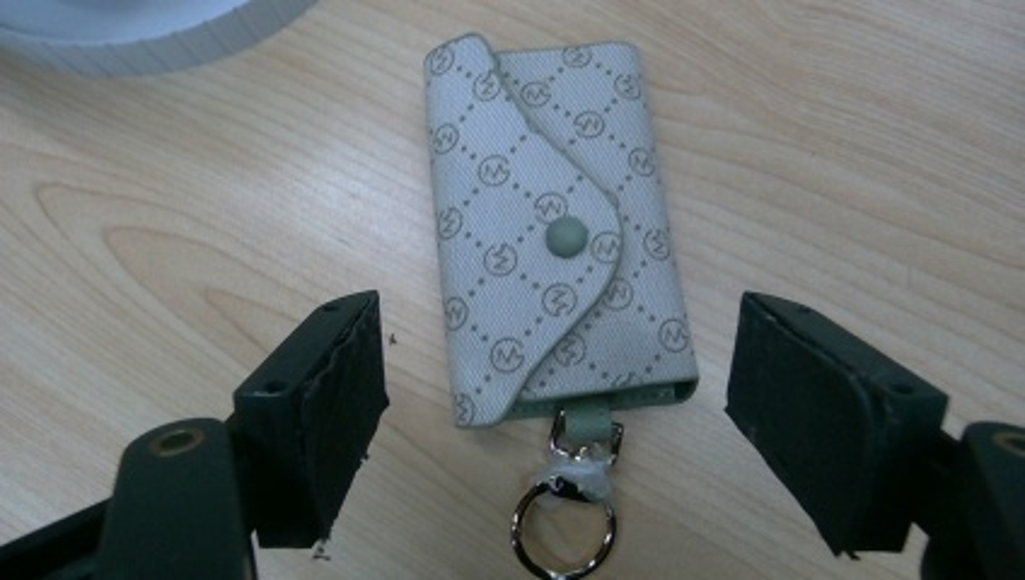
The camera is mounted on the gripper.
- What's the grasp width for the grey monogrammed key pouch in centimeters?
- 6.1 cm
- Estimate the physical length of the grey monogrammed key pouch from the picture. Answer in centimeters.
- 9.8 cm
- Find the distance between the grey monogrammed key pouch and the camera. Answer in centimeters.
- 13.0 cm
